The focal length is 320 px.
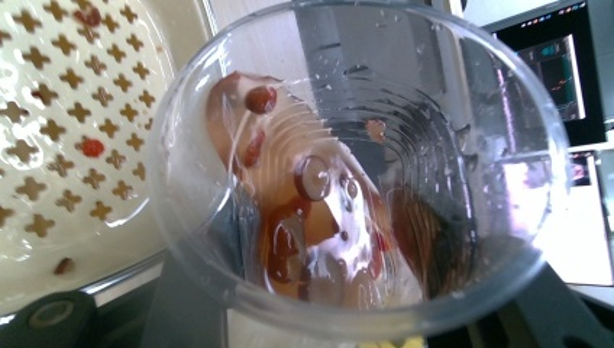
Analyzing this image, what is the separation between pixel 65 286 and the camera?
112 millimetres

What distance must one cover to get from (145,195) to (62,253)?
36 millimetres

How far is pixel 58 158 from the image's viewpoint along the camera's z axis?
11.4 centimetres

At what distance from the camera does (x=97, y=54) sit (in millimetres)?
128

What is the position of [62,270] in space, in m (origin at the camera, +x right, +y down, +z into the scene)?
(-0.087, 0.035, 0.112)

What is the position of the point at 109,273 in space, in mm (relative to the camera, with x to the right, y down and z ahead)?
(-76, 39, 121)

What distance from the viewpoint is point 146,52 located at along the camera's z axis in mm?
145

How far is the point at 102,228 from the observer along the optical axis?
124 mm

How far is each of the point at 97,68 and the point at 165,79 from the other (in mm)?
29

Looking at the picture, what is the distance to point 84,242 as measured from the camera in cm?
11.8

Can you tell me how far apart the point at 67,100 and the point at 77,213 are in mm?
43

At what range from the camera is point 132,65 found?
13.9 centimetres

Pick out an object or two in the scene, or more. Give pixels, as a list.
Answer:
- transparent round plastic cup [361,174]

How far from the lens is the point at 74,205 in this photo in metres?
0.117
